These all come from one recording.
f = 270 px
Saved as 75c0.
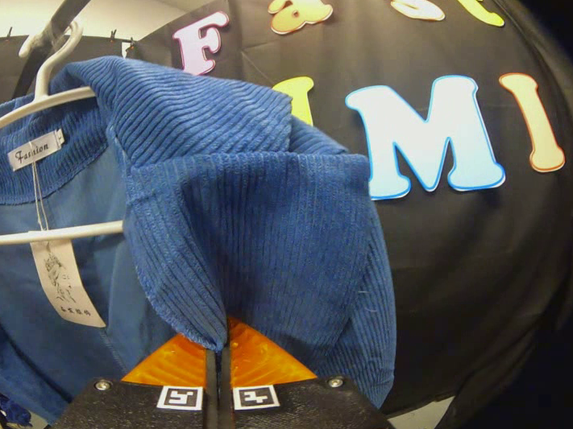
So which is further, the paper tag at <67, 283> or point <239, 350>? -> the paper tag at <67, 283>
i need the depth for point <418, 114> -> 613 millimetres
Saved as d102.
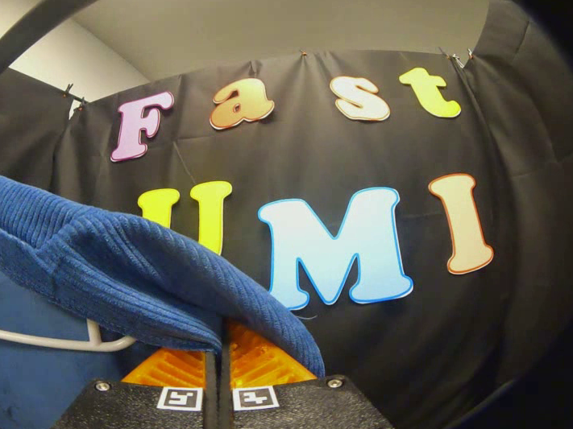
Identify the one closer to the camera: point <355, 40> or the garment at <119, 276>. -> the garment at <119, 276>
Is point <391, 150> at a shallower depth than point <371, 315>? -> no
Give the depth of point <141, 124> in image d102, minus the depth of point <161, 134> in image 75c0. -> 782 millimetres
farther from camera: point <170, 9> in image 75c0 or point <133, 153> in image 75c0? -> point <170, 9> in image 75c0
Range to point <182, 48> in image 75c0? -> 829 millimetres
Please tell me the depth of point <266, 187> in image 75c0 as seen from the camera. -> 112 millimetres
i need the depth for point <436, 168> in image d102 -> 721 millimetres
